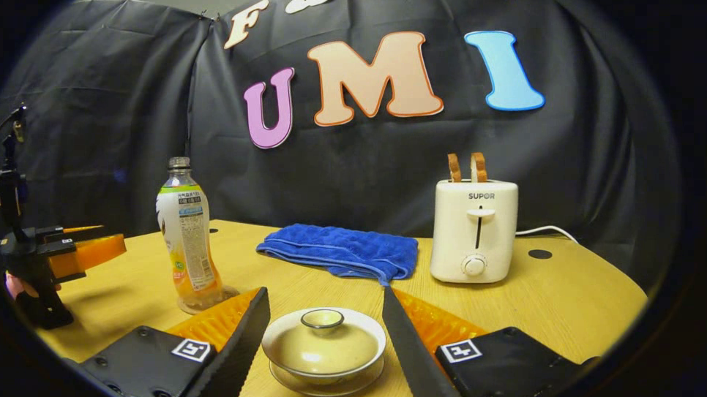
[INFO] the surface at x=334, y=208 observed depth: 78 centimeters
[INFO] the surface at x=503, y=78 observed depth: 47 centimeters
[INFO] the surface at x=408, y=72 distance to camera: 59 centimeters
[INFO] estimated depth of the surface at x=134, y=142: 69 centimeters
